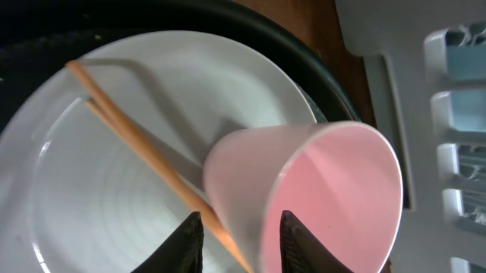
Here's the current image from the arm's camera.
Aligning the TCP with the pink cup located at (316, 170) requires a shift to the right.
Right now, the pale round plate located at (92, 211) is 88 millimetres from the gripper tips.
The z-distance from the camera to the pink cup located at (316, 170) is 132 millimetres.
